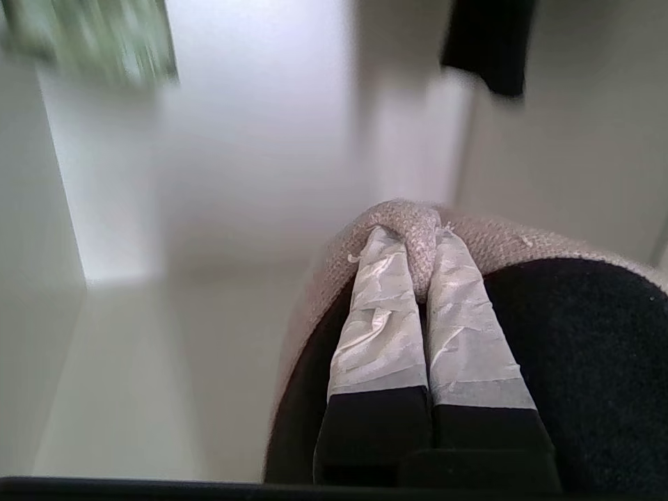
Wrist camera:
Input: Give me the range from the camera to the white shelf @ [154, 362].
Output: Approx. 65 cm
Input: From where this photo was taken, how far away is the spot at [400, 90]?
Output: Approx. 85 cm
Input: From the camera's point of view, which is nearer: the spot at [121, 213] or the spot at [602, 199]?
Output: The spot at [602, 199]
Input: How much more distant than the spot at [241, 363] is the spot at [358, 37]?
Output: Approx. 13 cm
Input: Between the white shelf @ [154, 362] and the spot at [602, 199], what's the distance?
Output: Approx. 67 cm
